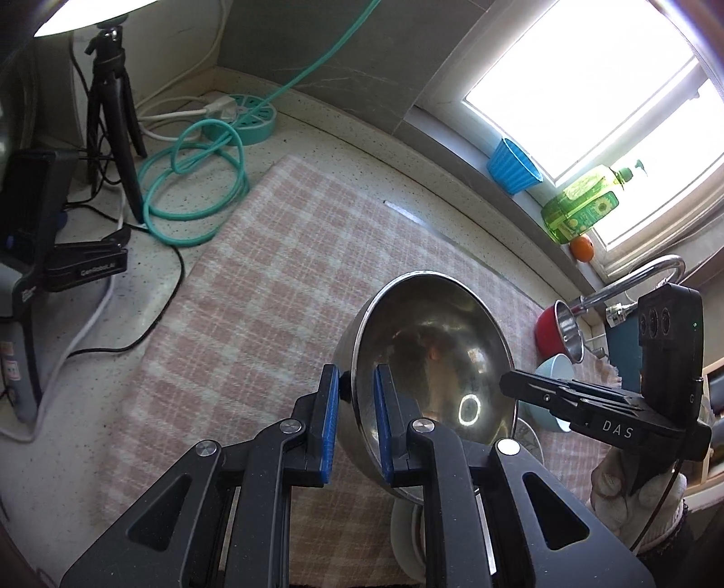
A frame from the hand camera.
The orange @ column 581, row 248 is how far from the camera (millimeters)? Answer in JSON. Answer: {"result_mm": 489}
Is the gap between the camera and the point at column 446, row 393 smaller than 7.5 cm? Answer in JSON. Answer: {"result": false}
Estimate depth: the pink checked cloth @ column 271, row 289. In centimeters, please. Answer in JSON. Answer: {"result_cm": 23.4}
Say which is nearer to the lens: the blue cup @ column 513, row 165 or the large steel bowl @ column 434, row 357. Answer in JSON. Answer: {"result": "large steel bowl"}
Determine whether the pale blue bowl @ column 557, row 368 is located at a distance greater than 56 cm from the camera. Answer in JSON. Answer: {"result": false}
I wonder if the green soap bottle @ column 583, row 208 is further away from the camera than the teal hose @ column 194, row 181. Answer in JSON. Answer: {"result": true}
